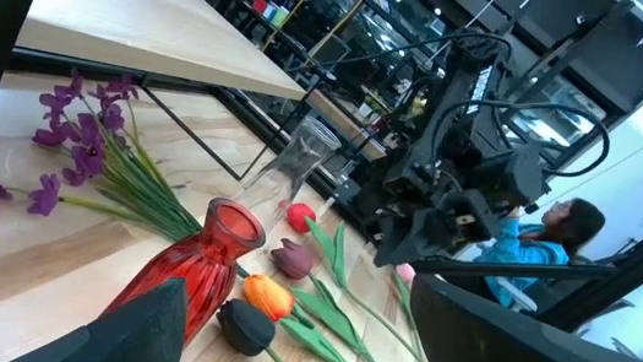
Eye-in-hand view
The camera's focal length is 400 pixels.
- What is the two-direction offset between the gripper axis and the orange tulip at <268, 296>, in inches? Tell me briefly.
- Go 0.4 in left and 4.6 in down.
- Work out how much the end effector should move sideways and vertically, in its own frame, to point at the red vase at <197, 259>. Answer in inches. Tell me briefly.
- Move 1.9 in left and 1.4 in down.
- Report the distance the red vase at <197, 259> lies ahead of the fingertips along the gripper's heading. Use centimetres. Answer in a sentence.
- Moving straight along its axis, the tool tip reaches the level of the red vase at <197, 259> after 10.0 cm.
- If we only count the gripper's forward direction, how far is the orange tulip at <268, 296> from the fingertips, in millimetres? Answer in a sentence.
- The along-axis distance from the fingertips to the orange tulip at <268, 296> works out to 199 mm.
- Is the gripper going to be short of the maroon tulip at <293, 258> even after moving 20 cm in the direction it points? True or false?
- true
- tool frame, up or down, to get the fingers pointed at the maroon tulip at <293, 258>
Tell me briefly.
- You'd move down.
